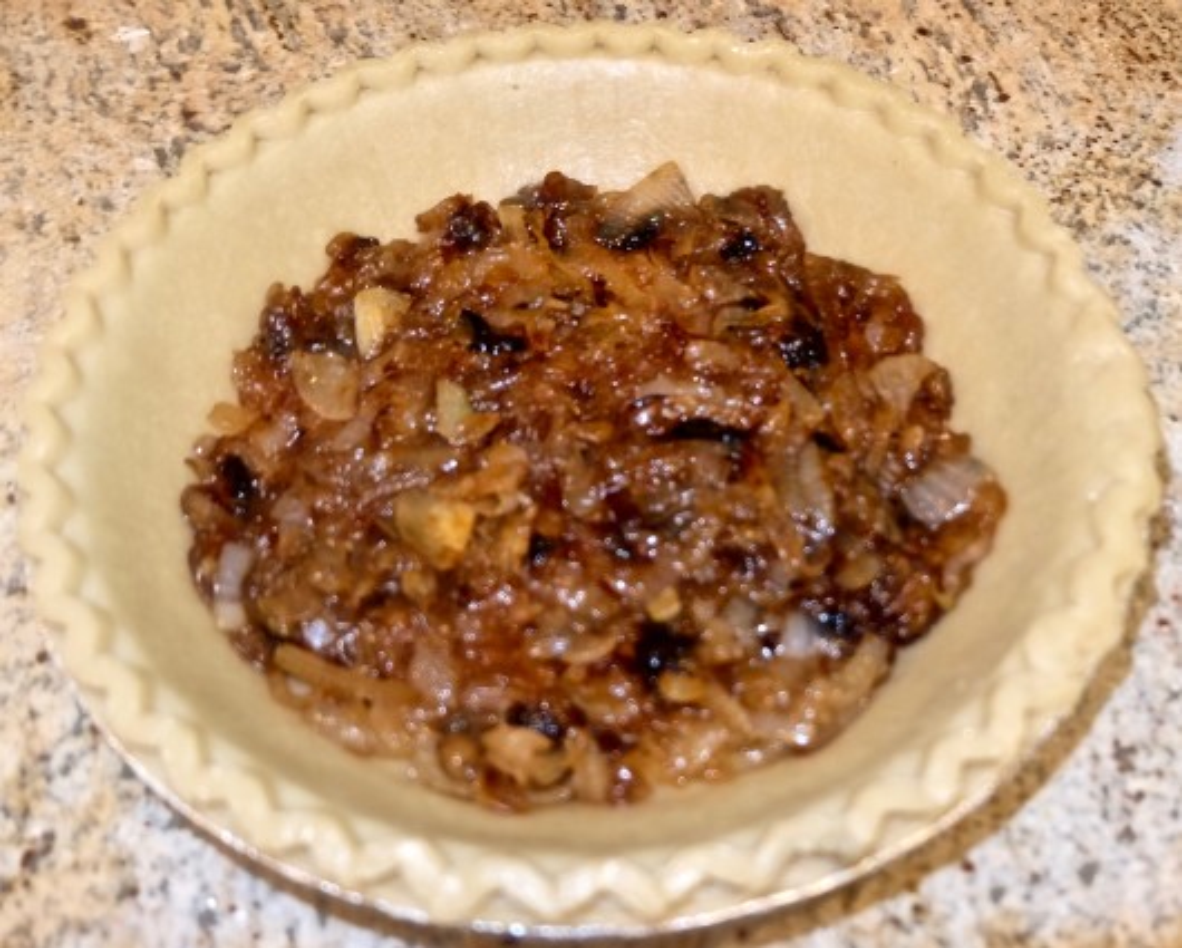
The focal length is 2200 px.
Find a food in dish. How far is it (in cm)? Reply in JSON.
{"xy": [585, 494], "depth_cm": 47.0}
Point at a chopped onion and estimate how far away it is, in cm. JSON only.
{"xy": [808, 491], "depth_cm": 47.0}
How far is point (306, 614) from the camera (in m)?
0.474
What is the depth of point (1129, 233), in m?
0.622
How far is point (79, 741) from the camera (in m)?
0.525
